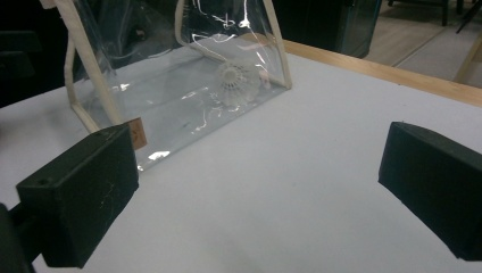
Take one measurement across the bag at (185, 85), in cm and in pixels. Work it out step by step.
Actual size ≈ 31.4 cm
Opposite edges: (66, 85), (290, 85)
Size in the image = 290 − 66 = 224 px
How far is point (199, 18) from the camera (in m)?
0.408
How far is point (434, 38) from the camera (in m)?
2.293
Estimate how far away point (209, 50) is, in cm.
43.6
